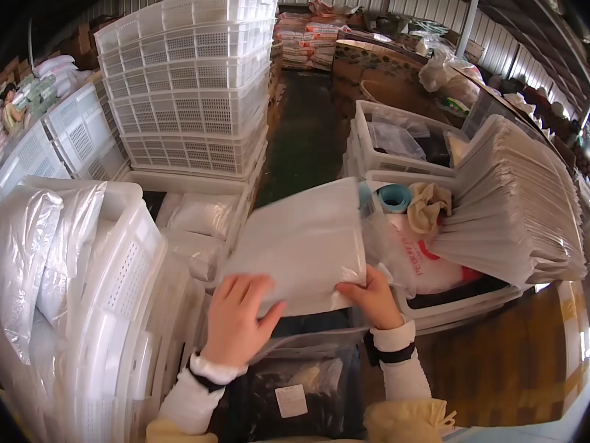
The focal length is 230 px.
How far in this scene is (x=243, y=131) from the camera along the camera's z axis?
707 mm

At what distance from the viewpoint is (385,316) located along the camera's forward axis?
11.38 inches

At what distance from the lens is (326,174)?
140.5 cm

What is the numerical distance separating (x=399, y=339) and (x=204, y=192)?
31.43 inches

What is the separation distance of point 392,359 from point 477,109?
1286 mm

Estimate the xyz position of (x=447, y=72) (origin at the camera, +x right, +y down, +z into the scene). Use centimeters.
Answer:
(95.7, -96.2, 96.1)

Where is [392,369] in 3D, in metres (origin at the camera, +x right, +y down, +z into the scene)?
(0.156, 0.237, 0.284)

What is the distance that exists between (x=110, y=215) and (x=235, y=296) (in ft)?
0.672

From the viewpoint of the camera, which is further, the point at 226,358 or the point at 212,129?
the point at 212,129

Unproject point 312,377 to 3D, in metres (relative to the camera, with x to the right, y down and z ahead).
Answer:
(0.029, 0.276, 0.333)

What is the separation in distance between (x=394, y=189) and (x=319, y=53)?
11.336 ft

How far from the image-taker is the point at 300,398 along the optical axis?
0.311 meters

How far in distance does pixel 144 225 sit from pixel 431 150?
0.880 meters

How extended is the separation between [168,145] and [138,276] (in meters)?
0.679

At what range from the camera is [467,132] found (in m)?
0.888

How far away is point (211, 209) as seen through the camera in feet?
2.493

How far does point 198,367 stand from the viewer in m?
0.210

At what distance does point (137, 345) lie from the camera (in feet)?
0.685

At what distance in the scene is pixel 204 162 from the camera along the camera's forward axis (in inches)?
31.38
